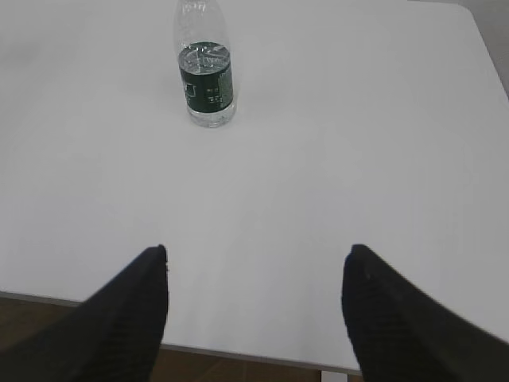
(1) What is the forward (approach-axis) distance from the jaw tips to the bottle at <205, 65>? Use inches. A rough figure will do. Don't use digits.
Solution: Twelve inches
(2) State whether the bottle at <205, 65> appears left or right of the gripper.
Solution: Left
